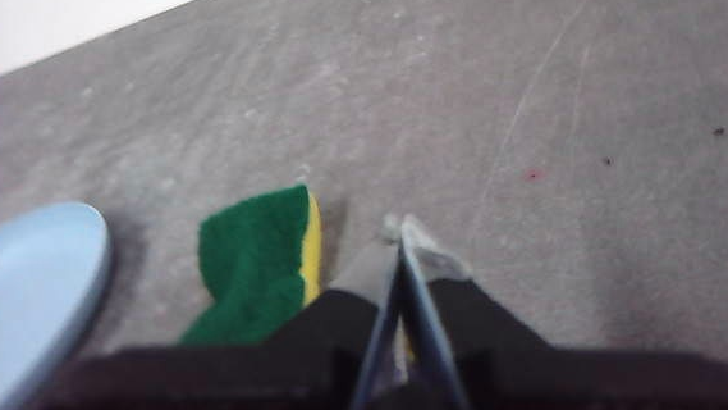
Operator: Which side of the sponge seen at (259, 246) do I put my fingers on to slide it closer to the gripper, right or left, in the camera view?
Robot: left
Operator: In the picture, is moving to the light-blue plate seen at (49, 254) from the centre a move away from or towards the left edge?
Robot: towards
